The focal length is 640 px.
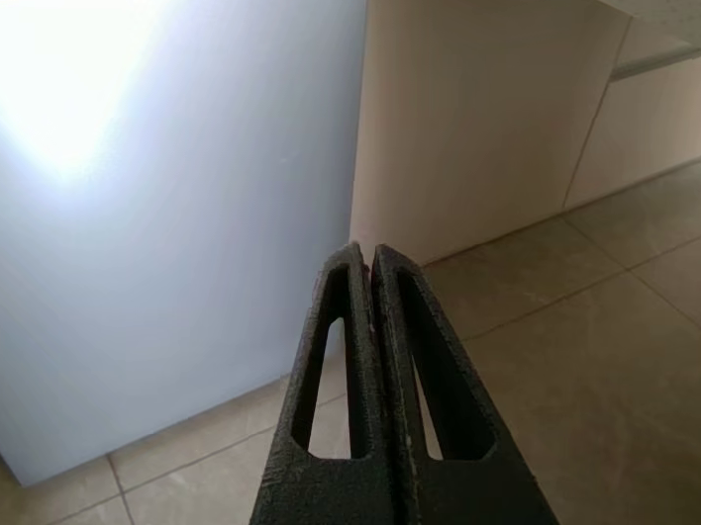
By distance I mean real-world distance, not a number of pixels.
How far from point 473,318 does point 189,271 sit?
668 mm

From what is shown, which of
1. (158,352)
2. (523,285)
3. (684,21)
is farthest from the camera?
(523,285)

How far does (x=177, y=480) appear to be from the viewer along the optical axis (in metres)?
1.061

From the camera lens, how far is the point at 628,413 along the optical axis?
1.227m

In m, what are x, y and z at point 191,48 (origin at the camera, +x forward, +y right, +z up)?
(0.716, -0.179, 0.239)

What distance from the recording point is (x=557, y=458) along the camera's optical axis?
3.763 ft

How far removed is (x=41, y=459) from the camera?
0.985m

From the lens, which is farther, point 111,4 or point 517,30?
point 517,30

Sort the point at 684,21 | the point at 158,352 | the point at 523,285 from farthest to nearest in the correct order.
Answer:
the point at 523,285 → the point at 158,352 → the point at 684,21

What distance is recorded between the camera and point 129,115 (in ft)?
2.366

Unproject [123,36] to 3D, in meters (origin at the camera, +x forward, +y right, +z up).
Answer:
(0.667, -0.239, 0.237)

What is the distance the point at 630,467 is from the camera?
3.764 feet

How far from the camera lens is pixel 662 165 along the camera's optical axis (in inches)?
64.82

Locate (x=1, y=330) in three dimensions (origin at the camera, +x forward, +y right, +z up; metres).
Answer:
(0.801, -0.451, -0.087)

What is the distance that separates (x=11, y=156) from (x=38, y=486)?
0.623 meters

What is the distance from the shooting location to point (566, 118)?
4.314 feet

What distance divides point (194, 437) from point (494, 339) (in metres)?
0.623

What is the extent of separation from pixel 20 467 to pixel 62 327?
29.1 cm

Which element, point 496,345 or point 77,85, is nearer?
point 77,85

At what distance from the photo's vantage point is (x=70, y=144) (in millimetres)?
705

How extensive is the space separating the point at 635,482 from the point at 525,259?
0.545 m

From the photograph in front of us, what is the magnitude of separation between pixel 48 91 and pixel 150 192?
0.178 metres

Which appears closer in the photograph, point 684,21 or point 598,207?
point 684,21
